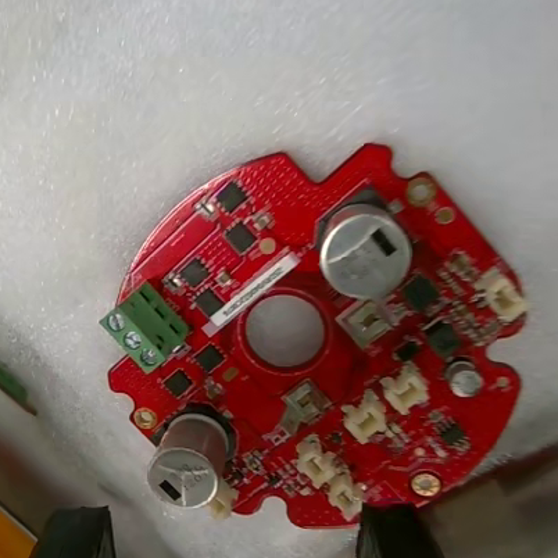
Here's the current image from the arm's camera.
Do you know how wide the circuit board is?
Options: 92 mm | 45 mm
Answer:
92 mm
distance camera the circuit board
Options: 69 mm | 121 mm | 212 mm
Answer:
121 mm
